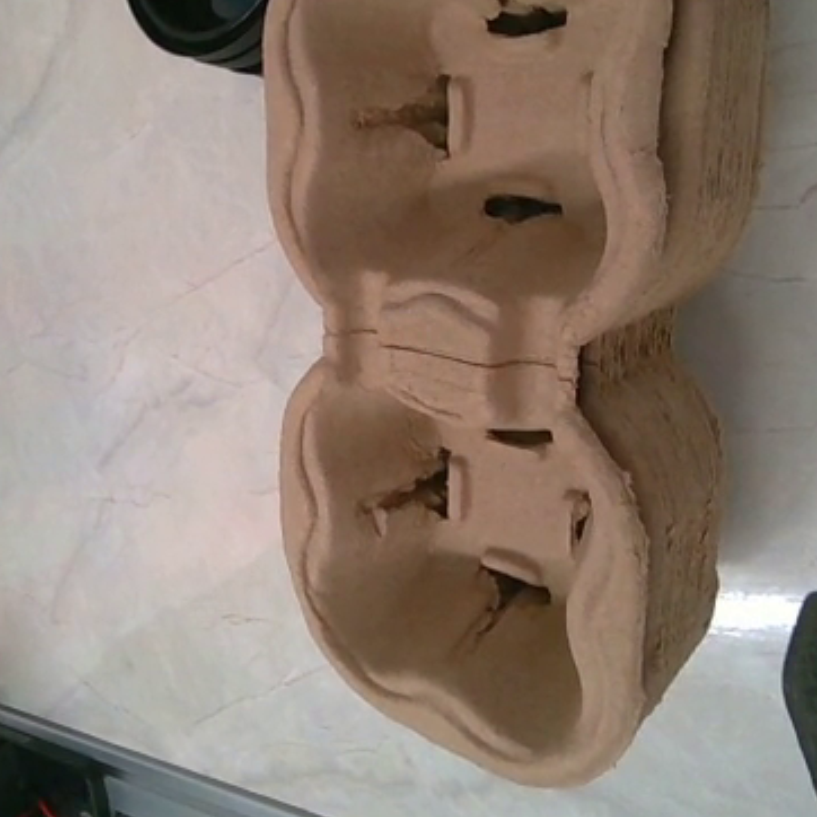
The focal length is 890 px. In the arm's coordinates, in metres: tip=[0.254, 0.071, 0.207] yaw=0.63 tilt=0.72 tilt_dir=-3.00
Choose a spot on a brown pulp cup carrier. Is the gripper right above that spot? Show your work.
Brown pulp cup carrier: pixel (499, 285)
Spot straight below the gripper: (803, 349)
Gap right in the picture ≈ -0.045 m
Gap up in the picture ≈ 0.024 m
Picture right, in the arm's axes = (cos(yaw), sin(yaw)) = (cos(0.63), sin(0.63)) = (0.808, 0.589)
Picture up, in the arm's axes = (-sin(yaw), cos(yaw)) = (-0.589, 0.808)
Move = gap right · picture right + gap up · picture up = -0.045 · (0.808, 0.589) + 0.024 · (-0.589, 0.808) = (-0.050, -0.007) m
Goal = tip + move = (0.254, 0.071) + (-0.050, -0.007) = (0.204, 0.064) m
Distance to move = √((-0.050)² + (-0.007)²) = 0.050 m
Lined up (within 0.02 m)? 0.050 ≥ 0.02, so no
